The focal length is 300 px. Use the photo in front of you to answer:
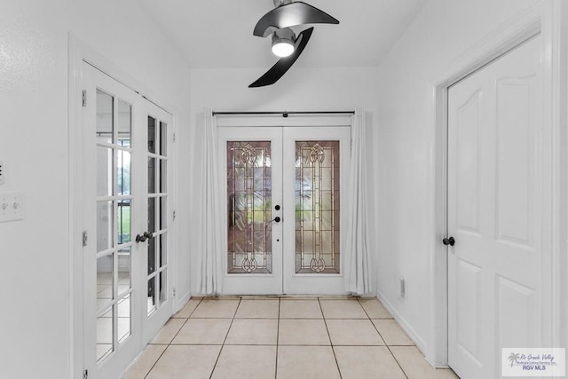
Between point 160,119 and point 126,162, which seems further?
point 160,119

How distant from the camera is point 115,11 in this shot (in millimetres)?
2021

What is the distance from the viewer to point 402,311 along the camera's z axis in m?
2.78

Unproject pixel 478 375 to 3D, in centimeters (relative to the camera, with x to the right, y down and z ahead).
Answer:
(117, 112, 182)

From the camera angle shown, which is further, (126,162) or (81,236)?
(126,162)

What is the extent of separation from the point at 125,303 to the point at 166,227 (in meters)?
0.85

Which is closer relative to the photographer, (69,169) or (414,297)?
(69,169)

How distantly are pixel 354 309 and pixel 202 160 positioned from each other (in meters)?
2.31

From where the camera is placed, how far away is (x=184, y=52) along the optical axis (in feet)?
10.3

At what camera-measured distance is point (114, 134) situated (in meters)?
2.02

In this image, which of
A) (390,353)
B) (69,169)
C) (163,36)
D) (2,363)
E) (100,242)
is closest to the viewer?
(2,363)

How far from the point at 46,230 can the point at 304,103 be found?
277 centimetres

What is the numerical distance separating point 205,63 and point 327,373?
3209 millimetres

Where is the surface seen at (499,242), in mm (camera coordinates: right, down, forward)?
(1173, 290, 1658)

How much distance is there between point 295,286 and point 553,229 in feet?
8.93

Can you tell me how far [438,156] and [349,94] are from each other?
1.66 m

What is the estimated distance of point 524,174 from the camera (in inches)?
58.5

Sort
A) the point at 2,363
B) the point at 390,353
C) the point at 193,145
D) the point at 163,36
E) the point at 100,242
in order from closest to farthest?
the point at 2,363
the point at 100,242
the point at 390,353
the point at 163,36
the point at 193,145

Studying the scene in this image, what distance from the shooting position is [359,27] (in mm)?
2676

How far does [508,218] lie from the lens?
5.24 feet

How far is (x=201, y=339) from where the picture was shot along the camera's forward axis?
254 cm

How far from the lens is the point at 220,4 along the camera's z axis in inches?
91.3

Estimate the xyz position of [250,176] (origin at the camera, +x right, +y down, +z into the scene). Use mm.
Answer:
(-392, -157, 3586)
